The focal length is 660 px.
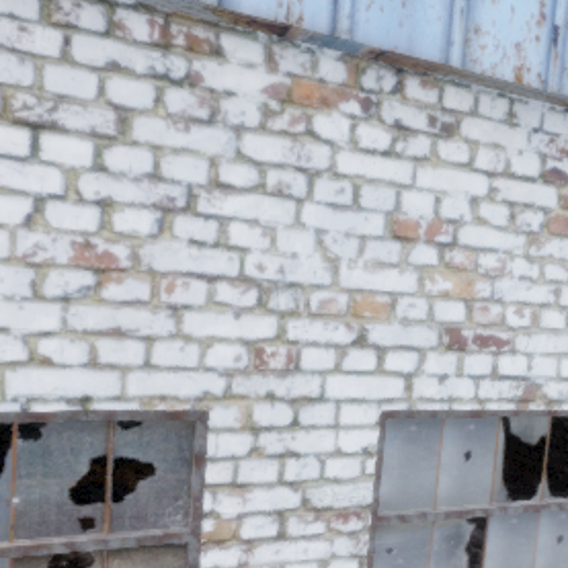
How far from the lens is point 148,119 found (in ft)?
17.6

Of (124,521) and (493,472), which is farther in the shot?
(493,472)

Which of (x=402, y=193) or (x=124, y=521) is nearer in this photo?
(x=402, y=193)

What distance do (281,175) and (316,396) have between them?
195 cm

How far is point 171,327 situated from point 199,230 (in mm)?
812

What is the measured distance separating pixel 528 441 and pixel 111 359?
13455 millimetres

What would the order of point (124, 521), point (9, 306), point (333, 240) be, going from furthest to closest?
1. point (124, 521)
2. point (333, 240)
3. point (9, 306)

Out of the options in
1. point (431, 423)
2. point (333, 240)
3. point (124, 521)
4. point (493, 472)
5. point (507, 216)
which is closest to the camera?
point (333, 240)

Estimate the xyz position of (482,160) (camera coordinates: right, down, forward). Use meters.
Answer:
(1.94, -1.16, 6.25)

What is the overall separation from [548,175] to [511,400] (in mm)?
2330

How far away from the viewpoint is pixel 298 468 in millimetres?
5824

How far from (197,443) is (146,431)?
9.55 metres

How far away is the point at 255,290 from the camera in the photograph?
565cm

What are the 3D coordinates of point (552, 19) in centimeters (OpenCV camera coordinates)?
(252, -242, 607)

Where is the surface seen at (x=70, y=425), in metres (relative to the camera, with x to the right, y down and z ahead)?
(-4.36, 3.04, 14.23)

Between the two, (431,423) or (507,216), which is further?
(431,423)

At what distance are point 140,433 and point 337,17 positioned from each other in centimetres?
1123

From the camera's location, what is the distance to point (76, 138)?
5.23m

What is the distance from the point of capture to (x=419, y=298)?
6112 mm

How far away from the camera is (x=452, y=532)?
11209 mm

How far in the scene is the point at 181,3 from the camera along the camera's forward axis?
5.23 m

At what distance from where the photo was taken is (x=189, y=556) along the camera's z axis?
5603 mm

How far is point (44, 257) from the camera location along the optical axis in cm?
519
